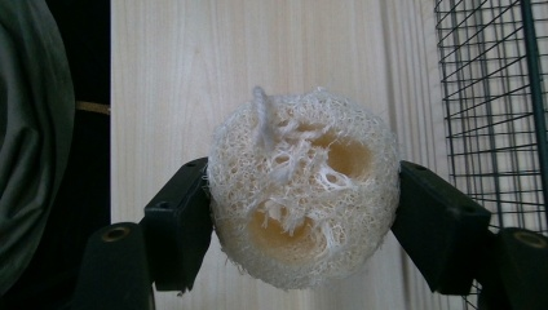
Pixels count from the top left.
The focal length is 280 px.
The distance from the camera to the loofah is 7 centimetres.
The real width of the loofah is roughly 5 centimetres.
